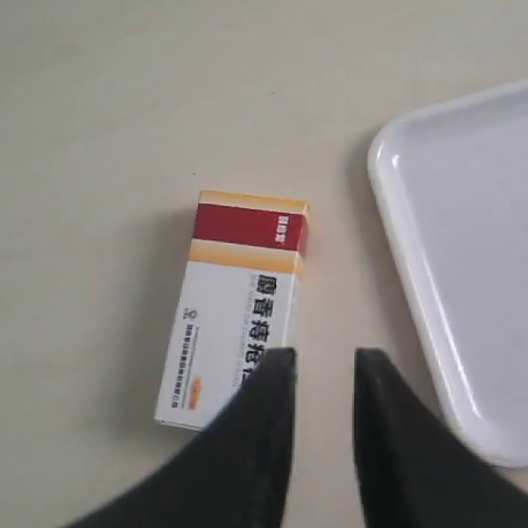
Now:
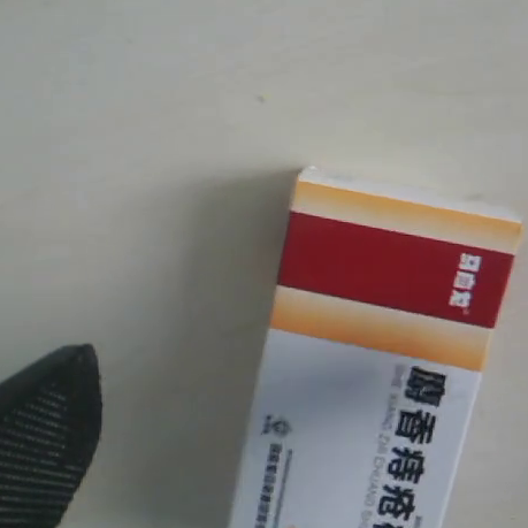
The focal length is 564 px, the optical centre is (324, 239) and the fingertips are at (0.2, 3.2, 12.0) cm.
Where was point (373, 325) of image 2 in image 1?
[239, 254]
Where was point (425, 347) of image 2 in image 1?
[264, 264]
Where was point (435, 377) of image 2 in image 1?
[271, 279]
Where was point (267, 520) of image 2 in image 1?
[184, 372]
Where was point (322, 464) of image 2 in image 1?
[214, 334]
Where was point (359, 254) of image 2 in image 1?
[231, 220]
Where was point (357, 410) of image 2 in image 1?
[232, 300]
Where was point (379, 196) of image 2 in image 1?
[240, 193]
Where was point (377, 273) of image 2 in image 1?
[240, 228]
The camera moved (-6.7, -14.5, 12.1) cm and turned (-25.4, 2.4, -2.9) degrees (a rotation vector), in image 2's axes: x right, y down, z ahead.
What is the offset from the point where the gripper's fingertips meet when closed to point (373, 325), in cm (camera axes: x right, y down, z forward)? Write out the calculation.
Same point in image 1: (239, 254)
Lens distortion: small
With the camera's turn undone = (239, 254) rotated by (25.4, -2.4, 2.9) degrees = (211, -17)
Shift in y = -17 - 325 = -342 px
Pixels from centre = -17 - 239 = -256 px
Depth = (focal length × move down - pixels from centre × move ahead) / shift = (564 × (-14.5) - (-256) × 12.1) / (-342) = (-8178 - (-3097.6)) / (-342) = -5080.4 / (-342) = 14.9 cm
Right of the camera = (x - centre x) × depth / focal length = (373 - 324) × 14.9 / 564 = 1.3 cm
Down from the camera = (y - centre y) × depth / focal length = (325 - 239) × 14.9 / 564 = 2.3 cm
Offset = (right, down, depth) - fingertips = (1.3, 2.3, 14.9) - (0.2, 3.2, 12.0) = (1.1, -0.9, 2.9) cm
Is that point where the fingertips would close? no
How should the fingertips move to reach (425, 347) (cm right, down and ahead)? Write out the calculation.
Same point in image 1: (264, 264)
Lens distortion: small
With the camera's turn undone = (264, 264) rotated by (25.4, -2.4, 2.9) degrees = (239, -4)
Shift in y = -4 - 347 = -351 px
Pixels from centre = -4 - 239 = -243 px
Depth = (focal length × move down - pixels from centre × move ahead) / shift = (564 × (-14.5) - (-243) × 12.1) / (-351) = (-8178 - (-2940.3)) / (-351) = -5237.7 / (-351) = 14.9 cm
Right of the camera = (x - centre x) × depth / focal length = (425 - 324) × 14.9 / 564 = 2.7 cm
Down from the camera = (y - centre y) × depth / focal length = (347 - 239) × 14.9 / 564 = 2.9 cm
Offset = (right, down, depth) - fingertips = (2.7, 2.9, 14.9) - (0.2, 3.2, 12.0) = (2.5, -0.3, 2.9) cm
Is that point where the fingertips would close? no
